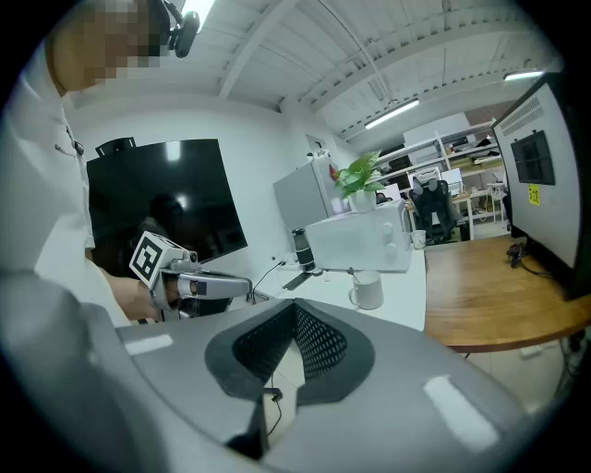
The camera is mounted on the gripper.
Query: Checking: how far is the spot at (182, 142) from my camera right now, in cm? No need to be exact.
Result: Around 58 cm.
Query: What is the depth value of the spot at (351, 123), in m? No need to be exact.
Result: About 2.67 m.
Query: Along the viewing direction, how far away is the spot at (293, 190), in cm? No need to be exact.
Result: Looks like 125 cm.
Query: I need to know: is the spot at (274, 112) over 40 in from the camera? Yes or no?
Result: Yes.
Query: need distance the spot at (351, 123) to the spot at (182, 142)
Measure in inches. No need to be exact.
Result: They're about 139 in apart.
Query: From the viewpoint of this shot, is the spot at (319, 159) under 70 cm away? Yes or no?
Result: No.
